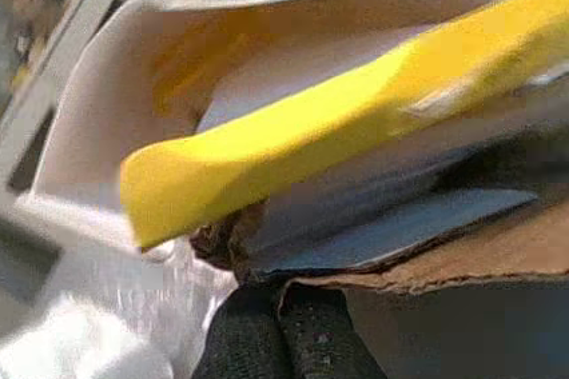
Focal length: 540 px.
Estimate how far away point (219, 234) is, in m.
0.09
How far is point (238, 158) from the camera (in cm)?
7.8
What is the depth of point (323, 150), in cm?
7.8
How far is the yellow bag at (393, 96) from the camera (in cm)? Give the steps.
Actual span ≈ 1.2 cm
Endpoints: (378, 59), (409, 132)
Span in pixels = √((409 − 378)² + (132 − 59)²) = 79 px
Distance = focal length × actual span ÷ span in pixels = 540 × 1.2 ÷ 79 = 8.2 cm
